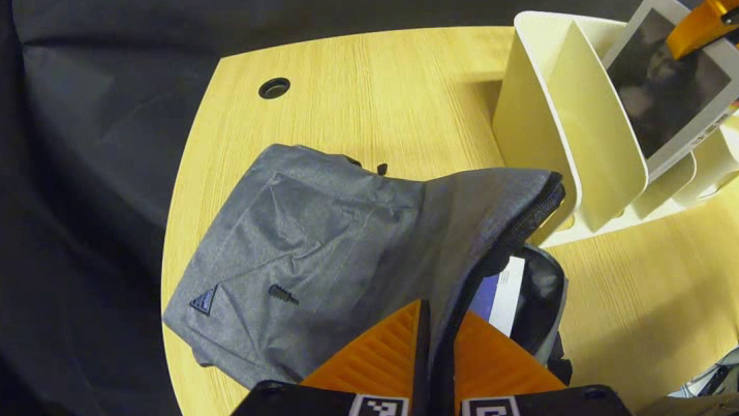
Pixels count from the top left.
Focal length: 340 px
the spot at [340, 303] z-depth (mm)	315
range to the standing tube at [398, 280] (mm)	Not in this picture.
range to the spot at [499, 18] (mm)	528
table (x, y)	[349, 95]
